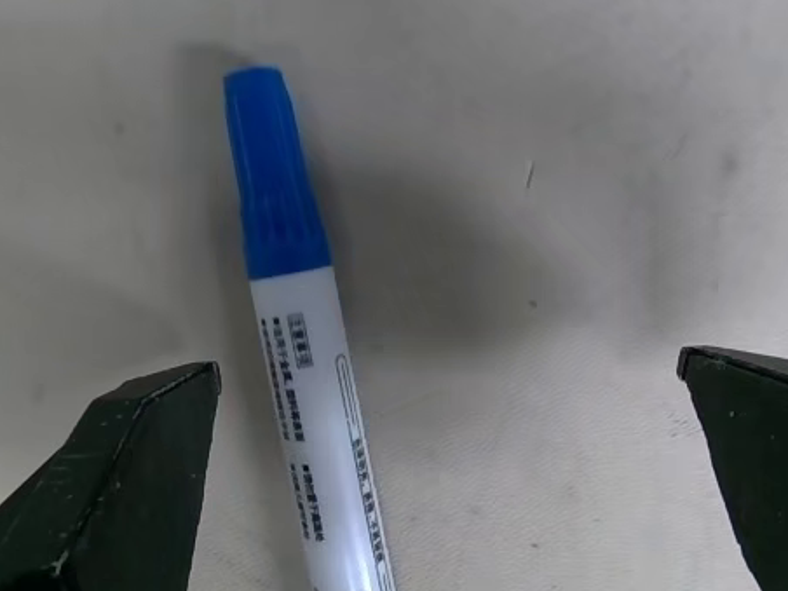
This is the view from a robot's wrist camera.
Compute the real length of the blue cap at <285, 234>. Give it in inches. 1.3 in
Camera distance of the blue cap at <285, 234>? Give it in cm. 10.5 cm
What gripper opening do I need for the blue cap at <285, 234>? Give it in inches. 0.4 in
